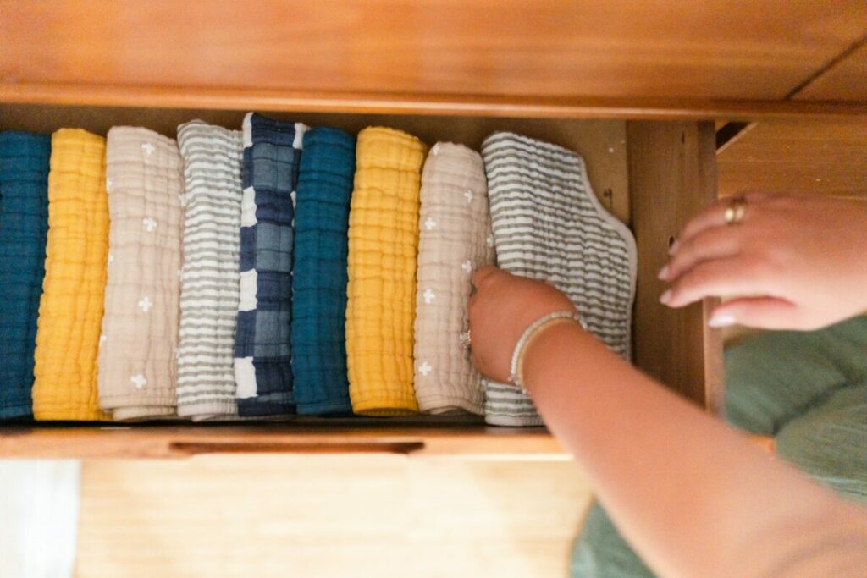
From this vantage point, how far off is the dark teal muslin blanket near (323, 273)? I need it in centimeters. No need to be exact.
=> About 59 centimeters
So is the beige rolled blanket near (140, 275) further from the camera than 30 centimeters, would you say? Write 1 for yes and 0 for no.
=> 1
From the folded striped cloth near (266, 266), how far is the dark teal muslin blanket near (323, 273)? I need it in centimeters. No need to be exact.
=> About 4 centimeters
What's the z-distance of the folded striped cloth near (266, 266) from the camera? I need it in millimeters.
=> About 586 millimeters
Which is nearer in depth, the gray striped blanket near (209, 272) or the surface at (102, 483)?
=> The gray striped blanket near (209, 272)
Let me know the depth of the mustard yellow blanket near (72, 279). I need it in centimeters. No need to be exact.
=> About 58 centimeters
